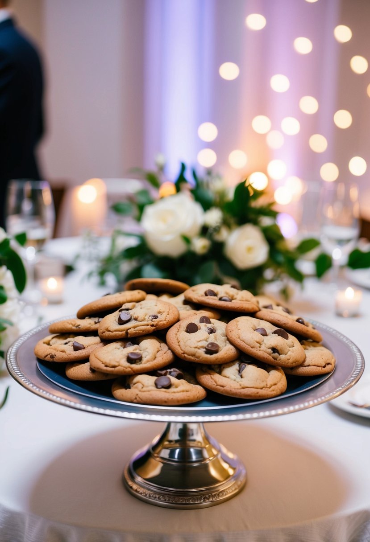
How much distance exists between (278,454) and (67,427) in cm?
33

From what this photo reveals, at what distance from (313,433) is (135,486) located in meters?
0.31

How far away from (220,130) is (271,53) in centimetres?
65

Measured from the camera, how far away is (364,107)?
11.3 ft

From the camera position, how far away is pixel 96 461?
82 centimetres

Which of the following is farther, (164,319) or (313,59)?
(313,59)

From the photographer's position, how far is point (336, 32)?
3.42 m

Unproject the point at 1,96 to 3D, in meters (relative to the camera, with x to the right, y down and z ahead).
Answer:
(-1.07, -1.02, 3.35)

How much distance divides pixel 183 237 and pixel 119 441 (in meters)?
0.61

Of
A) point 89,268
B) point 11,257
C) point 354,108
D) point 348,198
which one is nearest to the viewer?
point 11,257

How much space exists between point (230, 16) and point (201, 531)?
13.1 ft

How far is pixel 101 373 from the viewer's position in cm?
69

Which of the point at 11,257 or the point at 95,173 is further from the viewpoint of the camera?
the point at 95,173

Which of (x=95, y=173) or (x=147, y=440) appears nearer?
(x=147, y=440)

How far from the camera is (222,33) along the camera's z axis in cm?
411

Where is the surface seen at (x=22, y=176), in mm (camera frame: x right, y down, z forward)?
(-1012, -586, 3564)

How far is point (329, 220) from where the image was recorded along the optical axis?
157 centimetres

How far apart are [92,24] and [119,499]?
4419mm

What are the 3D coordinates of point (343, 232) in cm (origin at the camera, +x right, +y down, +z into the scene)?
(43, -10, 156)

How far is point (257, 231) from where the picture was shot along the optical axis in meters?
1.41

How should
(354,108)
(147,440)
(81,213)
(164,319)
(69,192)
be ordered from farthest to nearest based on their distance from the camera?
(69,192) → (354,108) → (81,213) → (147,440) → (164,319)

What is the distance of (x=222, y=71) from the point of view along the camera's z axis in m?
4.19

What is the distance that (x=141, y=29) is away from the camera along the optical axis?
4.56 m
